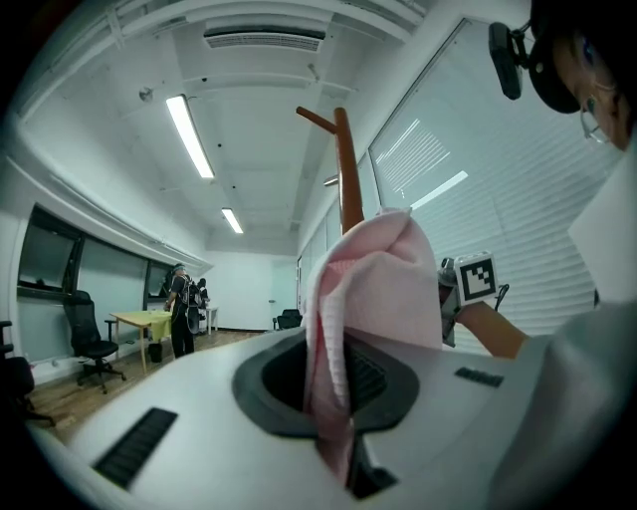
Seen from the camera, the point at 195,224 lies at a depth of 121.1 in.
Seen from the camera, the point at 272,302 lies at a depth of 154.3 in.
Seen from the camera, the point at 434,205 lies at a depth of 20.2 in.
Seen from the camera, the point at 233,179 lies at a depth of 93.7 in.
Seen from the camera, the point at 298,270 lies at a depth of 160.3 in.
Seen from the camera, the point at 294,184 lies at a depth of 102.9 in.
